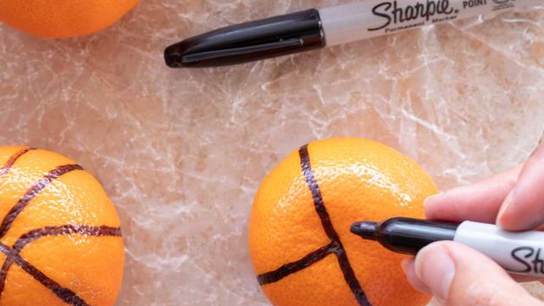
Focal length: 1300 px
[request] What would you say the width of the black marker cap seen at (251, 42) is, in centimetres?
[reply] I'd put it at 1.1 centimetres.
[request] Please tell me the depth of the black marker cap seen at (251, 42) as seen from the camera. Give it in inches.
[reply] Depth: 15.7 inches.
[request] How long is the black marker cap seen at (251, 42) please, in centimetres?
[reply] About 4.9 centimetres, I think.
